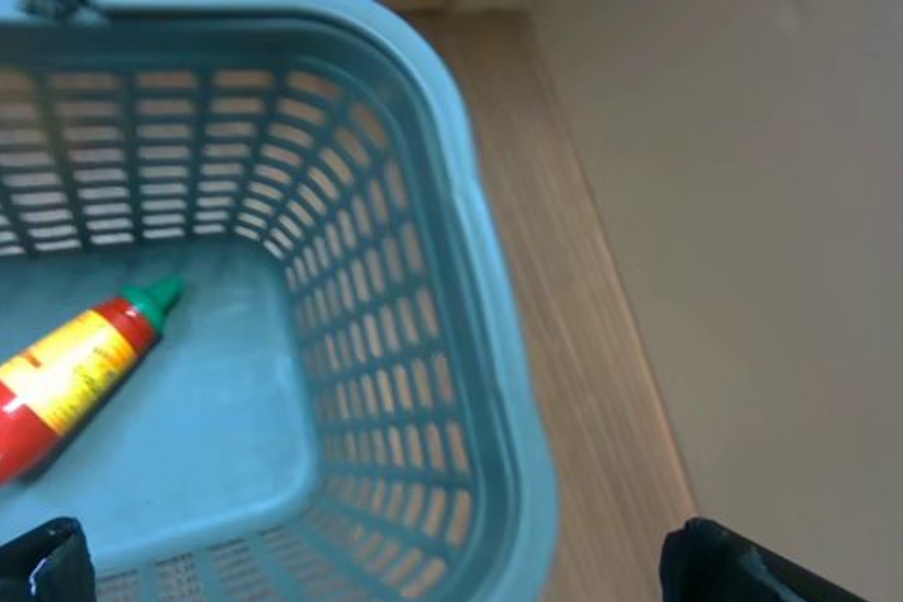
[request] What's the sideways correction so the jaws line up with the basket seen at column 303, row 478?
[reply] left 0.065 m
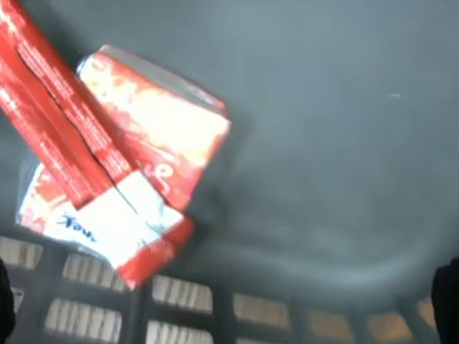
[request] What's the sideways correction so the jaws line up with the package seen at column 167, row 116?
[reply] left 0.020 m
